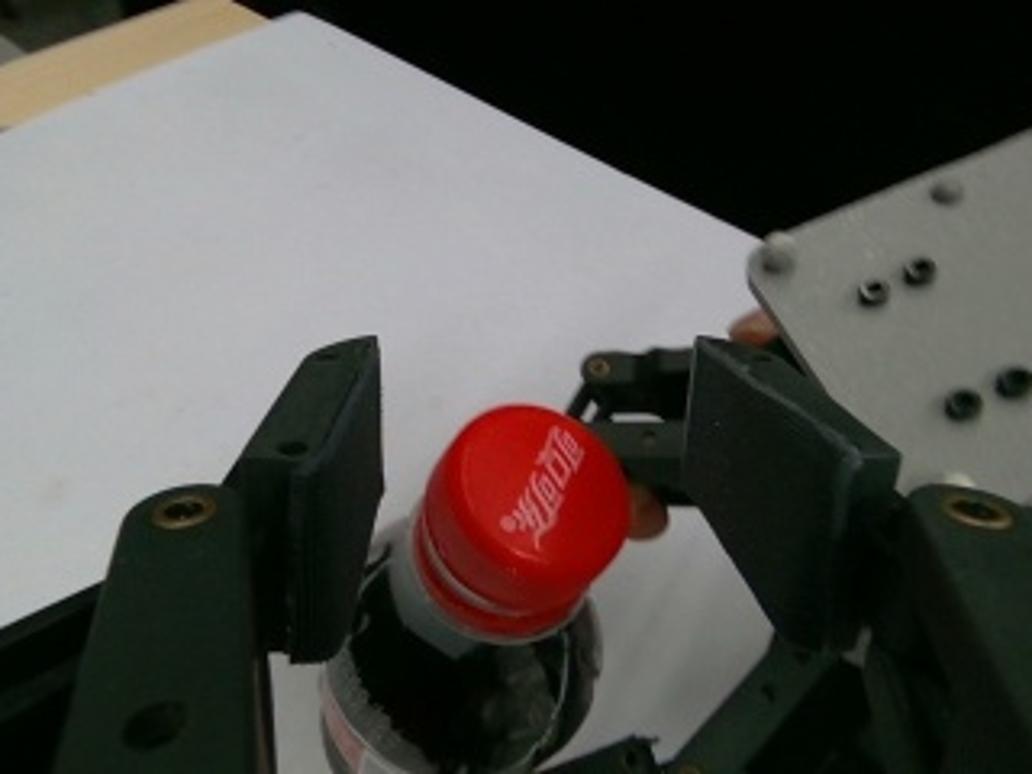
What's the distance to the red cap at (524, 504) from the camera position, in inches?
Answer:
About 4.6 inches.
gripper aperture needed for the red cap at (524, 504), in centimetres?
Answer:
About 3.2 centimetres.
